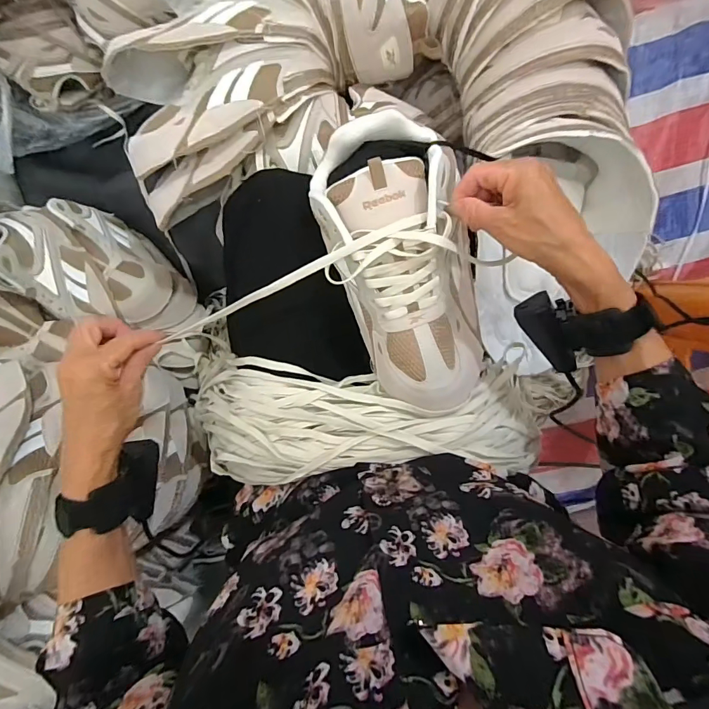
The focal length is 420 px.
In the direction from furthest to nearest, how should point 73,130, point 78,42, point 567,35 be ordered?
1. point 73,130
2. point 78,42
3. point 567,35

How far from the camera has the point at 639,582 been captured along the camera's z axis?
212mm

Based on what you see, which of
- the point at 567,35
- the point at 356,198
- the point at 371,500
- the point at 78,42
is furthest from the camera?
the point at 78,42

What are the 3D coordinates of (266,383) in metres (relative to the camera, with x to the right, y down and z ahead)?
(-0.089, 0.029, 0.416)

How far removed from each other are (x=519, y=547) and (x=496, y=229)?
223 millimetres

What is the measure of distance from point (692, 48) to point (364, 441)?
79.0cm

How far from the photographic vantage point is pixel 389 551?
0.259 m

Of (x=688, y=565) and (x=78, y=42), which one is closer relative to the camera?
(x=688, y=565)

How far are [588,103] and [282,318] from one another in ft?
1.266

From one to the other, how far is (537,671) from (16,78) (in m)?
0.901

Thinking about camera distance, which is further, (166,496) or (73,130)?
(73,130)

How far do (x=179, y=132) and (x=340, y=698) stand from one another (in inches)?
19.42

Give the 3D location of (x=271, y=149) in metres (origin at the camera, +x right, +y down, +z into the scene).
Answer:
(-0.091, -0.227, 0.459)

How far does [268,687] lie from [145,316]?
498mm

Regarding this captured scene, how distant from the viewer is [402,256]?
365mm

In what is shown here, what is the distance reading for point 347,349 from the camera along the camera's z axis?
0.497 metres

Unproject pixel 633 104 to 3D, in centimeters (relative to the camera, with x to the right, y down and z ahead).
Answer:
(44.2, -39.5, 65.8)

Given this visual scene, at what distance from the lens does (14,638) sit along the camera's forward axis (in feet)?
1.331

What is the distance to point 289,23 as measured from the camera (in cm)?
40.4

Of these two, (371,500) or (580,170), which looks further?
(580,170)

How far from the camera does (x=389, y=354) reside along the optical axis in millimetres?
391

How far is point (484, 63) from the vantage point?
1.428 feet

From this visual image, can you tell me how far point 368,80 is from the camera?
47.0cm
